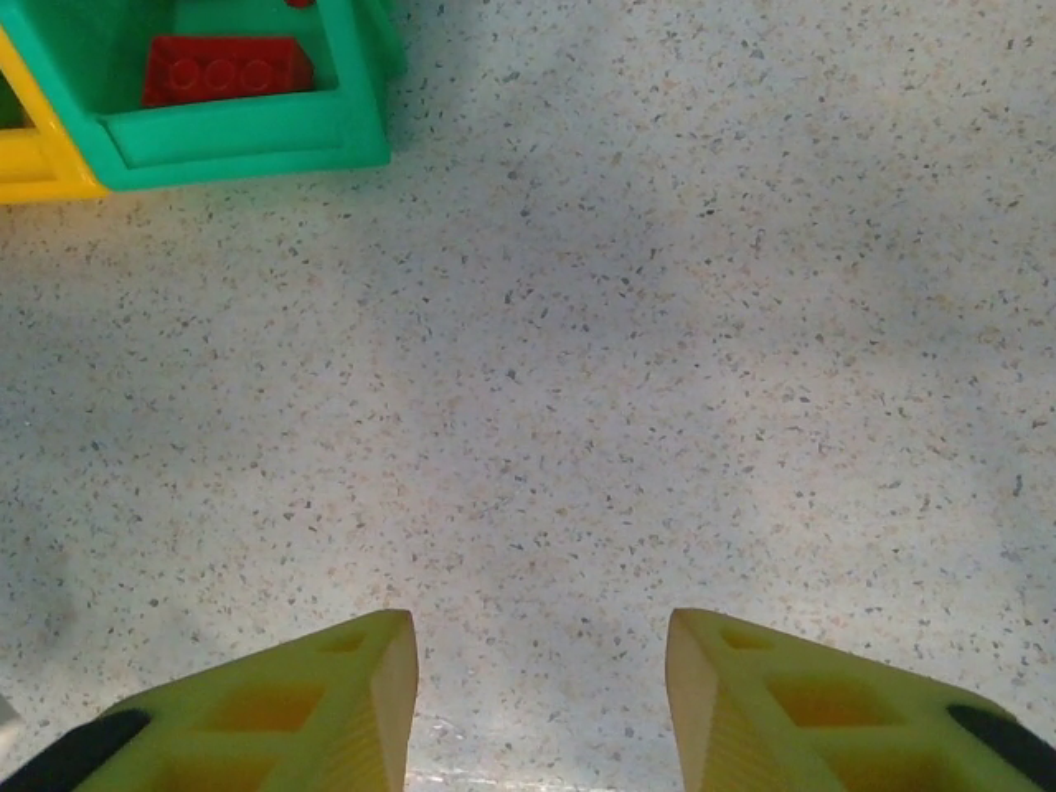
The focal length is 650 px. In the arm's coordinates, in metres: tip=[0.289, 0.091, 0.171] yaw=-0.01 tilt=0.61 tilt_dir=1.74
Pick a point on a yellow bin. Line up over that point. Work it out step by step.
Yellow bin: at (42, 164)
Spot straight below the gripper: (589, 548)
Offset right in the image ~ -0.214 m
Offset up in the image ~ 0.152 m
Image right, in the arm's axes = (cos(yaw), sin(yaw)) = (cos(-0.01), sin(-0.01)) = (1.000, -0.010)
Image up, in the arm's axes = (-sin(yaw), cos(yaw)) = (0.010, 1.000)
Move = offset right * image right + offset up * image up = -0.214 * (1.000, -0.010) + 0.152 * (0.010, 1.000) = (-0.212, 0.154) m
New position = tip + move = (0.289, 0.091) + (-0.212, 0.154) = (0.077, 0.245) m
Length of the move = sqrt((-0.212)**2 + 0.154**2) = 0.262 m
Lined up to begin with (within 0.02 m)? 0.262 >= 0.02, so no
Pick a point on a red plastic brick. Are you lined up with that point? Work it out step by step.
Red plastic brick: at (192, 70)
Spot straight below the gripper: (589, 548)
Offset right in the image ~ -0.161 m
Offset up in the image ~ 0.196 m
Image right, in the arm's axes = (cos(yaw), sin(yaw)) = (cos(-0.01), sin(-0.01)) = (1.000, -0.010)
Image up, in the arm's axes = (-sin(yaw), cos(yaw)) = (0.010, 1.000)
Move = offset right * image right + offset up * image up = -0.161 * (1.000, -0.010) + 0.196 * (0.010, 1.000) = (-0.159, 0.198) m
New position = tip + move = (0.289, 0.091) + (-0.159, 0.198) = (0.130, 0.289) m
Length of the move = sqrt((-0.159)**2 + 0.198**2) = 0.254 m
Lined up (within 0.02 m)? 0.254 >= 0.02, so no
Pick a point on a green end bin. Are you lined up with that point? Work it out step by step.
Green end bin: at (83, 48)
Spot straight below the gripper: (589, 548)
Offset right in the image ~ -0.184 m
Offset up in the image ~ 0.186 m
Image right, in the arm's axes = (cos(yaw), sin(yaw)) = (cos(-0.01), sin(-0.01)) = (1.000, -0.010)
Image up, in the arm's axes = (-sin(yaw), cos(yaw)) = (0.010, 1.000)
Move = offset right * image right + offset up * image up = -0.184 * (1.000, -0.010) + 0.186 * (0.010, 1.000) = (-0.182, 0.188) m
New position = tip + move = (0.289, 0.091) + (-0.182, 0.188) = (0.107, 0.279) m
Length of the move = sqrt((-0.182)**2 + 0.188**2) = 0.262 m
Lined up (within 0.02 m)? 0.262 >= 0.02, so no
